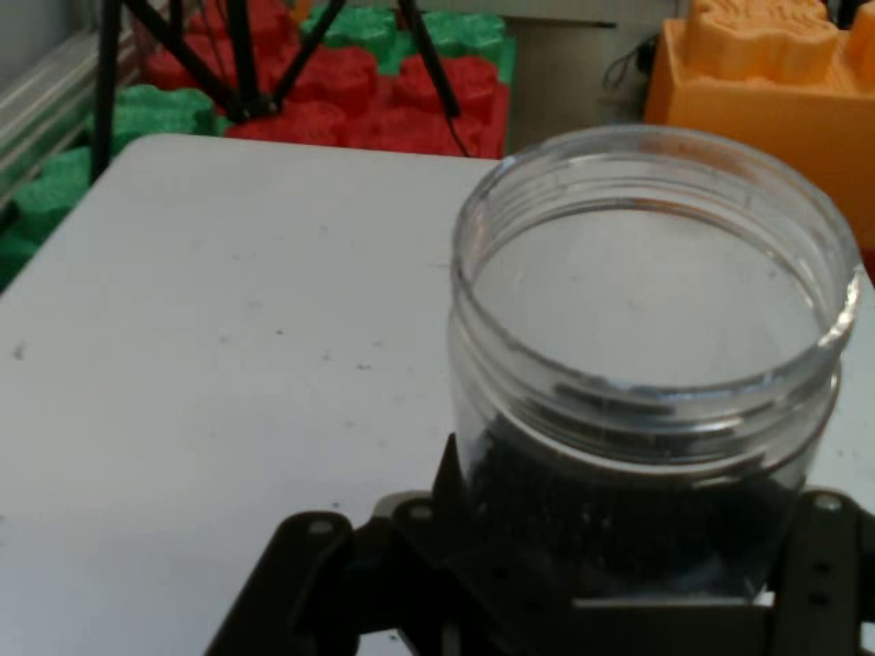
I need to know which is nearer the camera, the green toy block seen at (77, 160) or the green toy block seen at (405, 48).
green toy block seen at (77, 160)
